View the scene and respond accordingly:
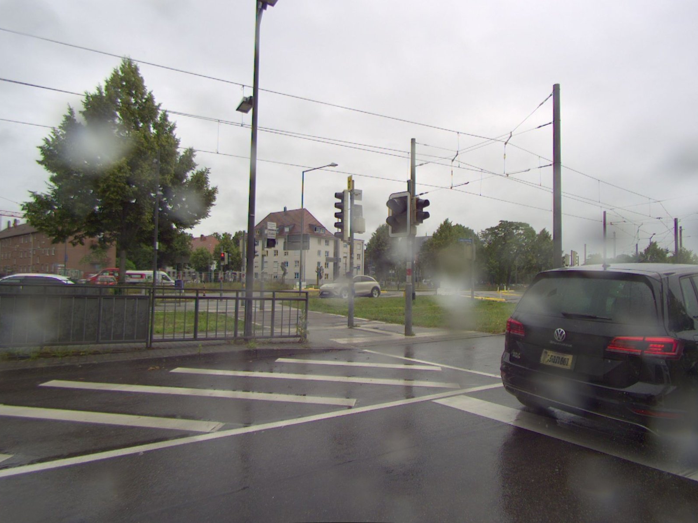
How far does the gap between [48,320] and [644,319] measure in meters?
7.30

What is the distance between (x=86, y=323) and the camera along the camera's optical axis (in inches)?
255

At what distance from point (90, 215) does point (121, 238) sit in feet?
7.95

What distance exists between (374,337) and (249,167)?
4156mm

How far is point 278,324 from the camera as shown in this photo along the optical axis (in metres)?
11.8

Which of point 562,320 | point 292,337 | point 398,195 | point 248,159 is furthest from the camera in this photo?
point 398,195

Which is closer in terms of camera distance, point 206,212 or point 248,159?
point 248,159

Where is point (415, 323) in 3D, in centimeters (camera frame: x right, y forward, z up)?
(194, 1240, -173)

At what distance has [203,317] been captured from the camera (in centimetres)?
1245

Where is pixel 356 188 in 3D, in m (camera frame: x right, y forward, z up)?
(0.21, 12.57, 2.04)

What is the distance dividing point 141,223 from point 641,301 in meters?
28.2

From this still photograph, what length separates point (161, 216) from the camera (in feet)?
96.5

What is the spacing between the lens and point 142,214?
26.2 meters

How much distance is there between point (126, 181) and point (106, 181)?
81.6 inches

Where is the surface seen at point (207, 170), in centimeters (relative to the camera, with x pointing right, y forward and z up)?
(-1010, 3068, 625)

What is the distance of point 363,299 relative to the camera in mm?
22543

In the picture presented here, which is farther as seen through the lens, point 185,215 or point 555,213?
point 185,215

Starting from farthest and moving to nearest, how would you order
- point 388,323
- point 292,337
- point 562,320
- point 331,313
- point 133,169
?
point 133,169 → point 331,313 → point 388,323 → point 292,337 → point 562,320

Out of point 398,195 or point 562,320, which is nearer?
point 562,320

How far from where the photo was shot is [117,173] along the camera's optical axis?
23.7 metres

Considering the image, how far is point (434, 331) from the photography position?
33.8 ft

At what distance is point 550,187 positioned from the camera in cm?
1686

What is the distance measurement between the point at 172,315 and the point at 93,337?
7.00m
